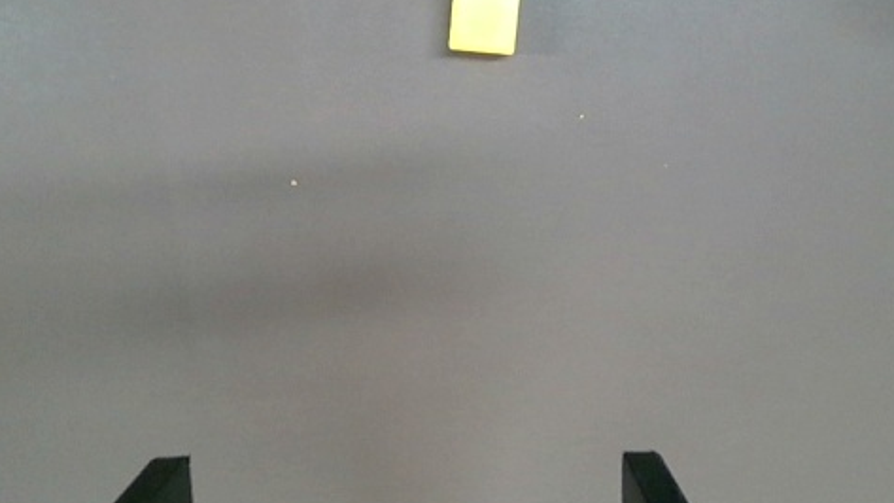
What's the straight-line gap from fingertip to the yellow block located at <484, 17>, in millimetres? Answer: 428
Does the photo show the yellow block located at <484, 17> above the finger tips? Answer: yes
